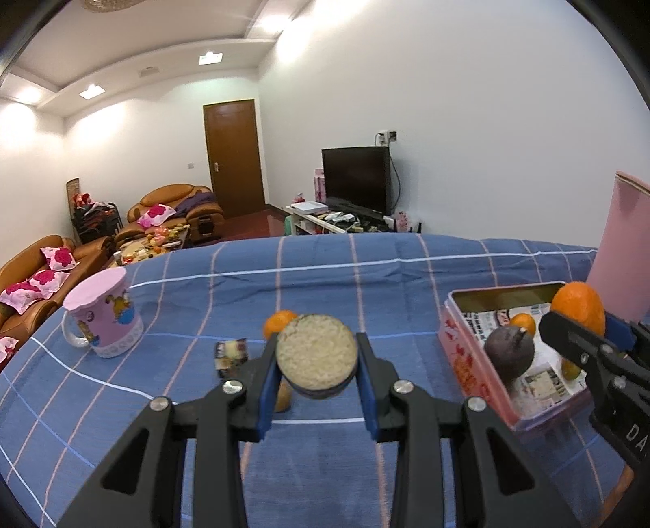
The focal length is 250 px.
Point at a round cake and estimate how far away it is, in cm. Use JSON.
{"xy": [317, 353], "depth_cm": 9.5}
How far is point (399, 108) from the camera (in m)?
1.26
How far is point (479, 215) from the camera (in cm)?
104.3
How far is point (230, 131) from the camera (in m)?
3.54
